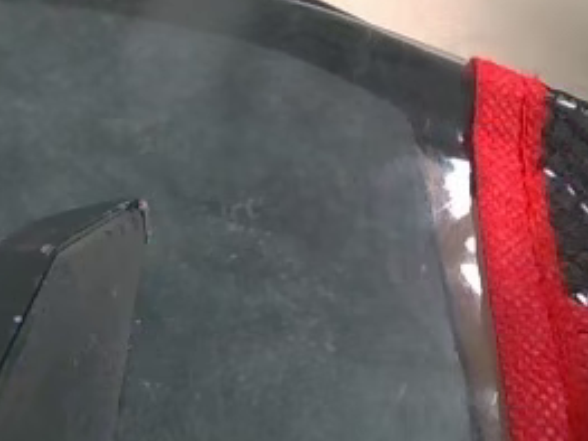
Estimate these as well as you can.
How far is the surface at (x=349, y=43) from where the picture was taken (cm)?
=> 15.1 centimetres
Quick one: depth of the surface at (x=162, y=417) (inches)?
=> 4.2 inches
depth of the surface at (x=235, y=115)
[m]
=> 0.143 metres
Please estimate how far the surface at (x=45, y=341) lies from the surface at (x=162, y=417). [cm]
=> 3.5 centimetres
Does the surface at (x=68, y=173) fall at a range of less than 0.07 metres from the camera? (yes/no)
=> No
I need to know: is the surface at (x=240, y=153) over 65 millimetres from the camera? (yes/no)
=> Yes
